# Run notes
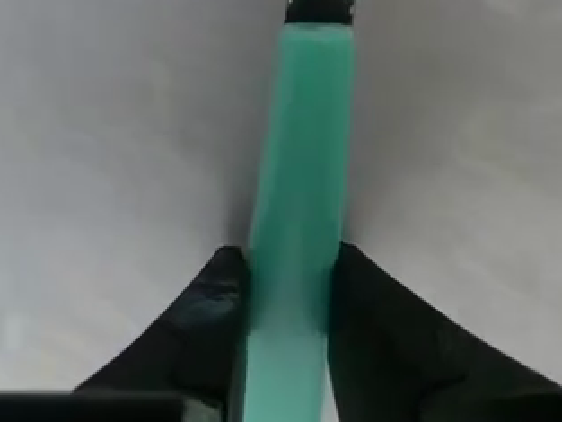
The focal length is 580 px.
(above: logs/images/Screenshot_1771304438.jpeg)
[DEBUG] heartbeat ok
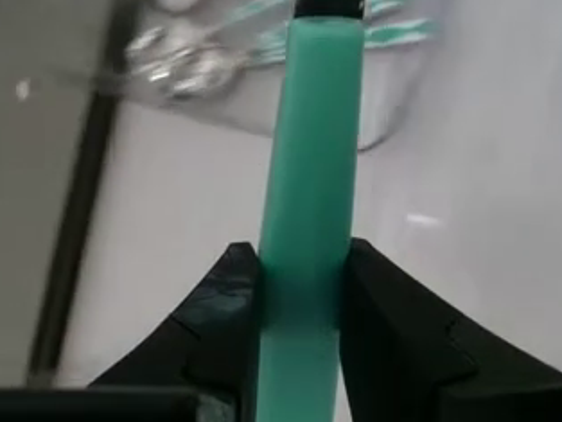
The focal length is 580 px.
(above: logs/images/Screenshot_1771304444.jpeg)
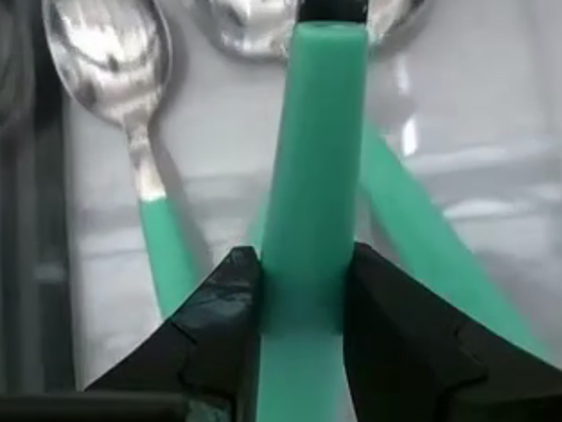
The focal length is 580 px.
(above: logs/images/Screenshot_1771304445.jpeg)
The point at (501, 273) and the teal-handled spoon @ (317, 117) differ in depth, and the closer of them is the teal-handled spoon @ (317, 117).
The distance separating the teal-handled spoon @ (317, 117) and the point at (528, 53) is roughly 11 centimeters.
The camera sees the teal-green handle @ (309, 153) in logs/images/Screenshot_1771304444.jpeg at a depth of 9 centimeters.
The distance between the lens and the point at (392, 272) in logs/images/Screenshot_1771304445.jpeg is 9 centimeters.
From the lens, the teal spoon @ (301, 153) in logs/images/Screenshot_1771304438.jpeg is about 8 centimeters away.
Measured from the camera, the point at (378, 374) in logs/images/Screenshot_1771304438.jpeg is 8 centimeters away.
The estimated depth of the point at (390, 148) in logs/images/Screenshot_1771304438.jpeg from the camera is 8 centimeters.
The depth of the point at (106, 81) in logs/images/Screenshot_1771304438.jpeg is 8 centimeters.
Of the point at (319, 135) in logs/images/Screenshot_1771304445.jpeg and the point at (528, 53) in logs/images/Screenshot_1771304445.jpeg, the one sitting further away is the point at (528, 53) in logs/images/Screenshot_1771304445.jpeg.
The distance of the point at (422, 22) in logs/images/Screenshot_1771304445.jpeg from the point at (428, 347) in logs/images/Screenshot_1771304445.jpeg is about 13 centimeters.
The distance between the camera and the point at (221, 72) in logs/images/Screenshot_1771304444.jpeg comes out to 42 centimeters.
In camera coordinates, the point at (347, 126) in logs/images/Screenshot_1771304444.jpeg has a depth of 9 centimeters.
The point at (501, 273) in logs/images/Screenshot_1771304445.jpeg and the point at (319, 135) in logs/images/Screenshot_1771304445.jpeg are 10 centimeters apart.
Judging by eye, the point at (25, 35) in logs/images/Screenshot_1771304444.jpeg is 144 centimeters from the camera.
